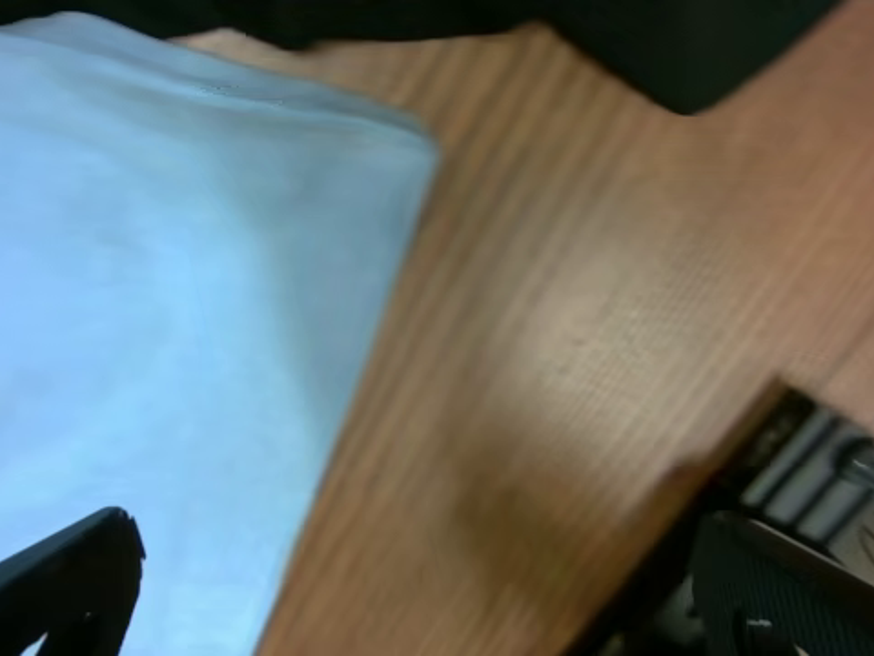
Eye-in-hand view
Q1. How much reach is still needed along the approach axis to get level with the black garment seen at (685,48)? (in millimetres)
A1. 138 mm

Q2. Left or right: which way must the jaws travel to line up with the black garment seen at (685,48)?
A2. right

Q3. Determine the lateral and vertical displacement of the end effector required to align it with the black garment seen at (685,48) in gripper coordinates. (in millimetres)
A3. right: 86 mm; up: 74 mm

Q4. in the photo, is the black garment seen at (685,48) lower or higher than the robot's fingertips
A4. higher

